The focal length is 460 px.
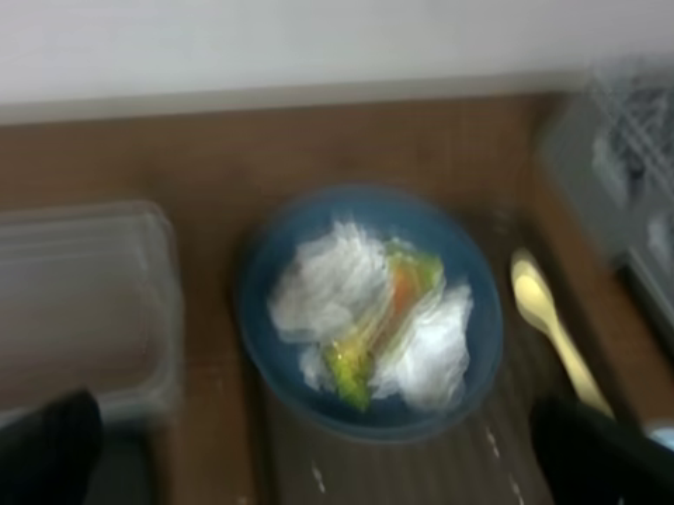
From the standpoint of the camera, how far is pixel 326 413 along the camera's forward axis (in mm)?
310

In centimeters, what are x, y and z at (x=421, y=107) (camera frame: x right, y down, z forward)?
(9.9, -17.0, 54.0)

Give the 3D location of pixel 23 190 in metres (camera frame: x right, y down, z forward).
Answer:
(-0.293, -0.058, 0.410)

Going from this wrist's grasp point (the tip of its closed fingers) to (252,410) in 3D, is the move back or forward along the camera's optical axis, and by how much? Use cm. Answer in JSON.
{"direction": "forward", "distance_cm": 24.7}

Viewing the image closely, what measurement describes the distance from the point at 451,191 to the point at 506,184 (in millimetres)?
65

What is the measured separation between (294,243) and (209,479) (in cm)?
18.8

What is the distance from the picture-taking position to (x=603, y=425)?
7.7 cm

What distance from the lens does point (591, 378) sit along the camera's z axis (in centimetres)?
38.9

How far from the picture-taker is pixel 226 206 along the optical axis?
43.3cm

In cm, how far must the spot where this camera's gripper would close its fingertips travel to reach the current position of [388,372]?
26.0

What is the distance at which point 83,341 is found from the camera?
0.343 meters

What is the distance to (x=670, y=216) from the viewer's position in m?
0.391

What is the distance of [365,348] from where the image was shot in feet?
1.137

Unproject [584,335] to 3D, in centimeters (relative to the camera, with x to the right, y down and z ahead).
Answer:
(21.7, 7.3, 40.9)

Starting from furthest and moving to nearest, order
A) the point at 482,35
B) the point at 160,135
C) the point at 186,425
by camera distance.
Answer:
the point at 482,35 > the point at 160,135 > the point at 186,425

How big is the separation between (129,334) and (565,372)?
14.14 inches

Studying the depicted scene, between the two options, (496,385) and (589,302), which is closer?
(496,385)

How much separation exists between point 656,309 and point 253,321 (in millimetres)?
352

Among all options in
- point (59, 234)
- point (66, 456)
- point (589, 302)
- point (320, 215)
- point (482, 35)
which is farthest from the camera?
point (482, 35)

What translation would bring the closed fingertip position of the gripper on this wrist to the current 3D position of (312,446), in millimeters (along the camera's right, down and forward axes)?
(-13, 109, 238)

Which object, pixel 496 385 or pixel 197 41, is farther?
pixel 197 41

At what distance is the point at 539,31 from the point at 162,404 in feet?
1.807

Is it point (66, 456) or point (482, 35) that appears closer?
point (66, 456)

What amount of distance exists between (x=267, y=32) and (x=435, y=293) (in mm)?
300

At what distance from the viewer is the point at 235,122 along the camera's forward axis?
48.9cm

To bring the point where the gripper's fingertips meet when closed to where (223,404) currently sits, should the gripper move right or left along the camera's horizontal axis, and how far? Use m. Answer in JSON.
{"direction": "left", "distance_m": 0.080}

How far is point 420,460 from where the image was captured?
0.339 metres
